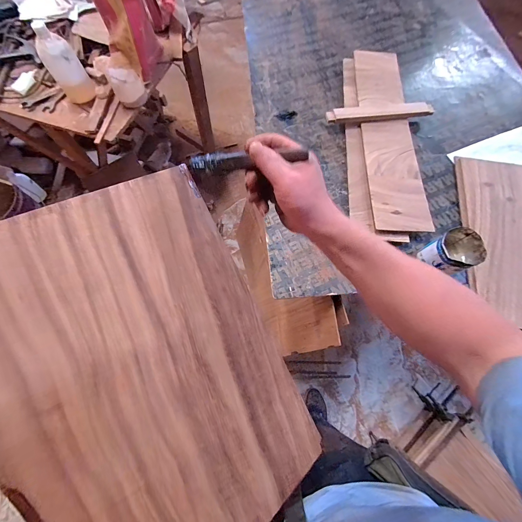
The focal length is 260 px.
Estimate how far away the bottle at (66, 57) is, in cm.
79.8
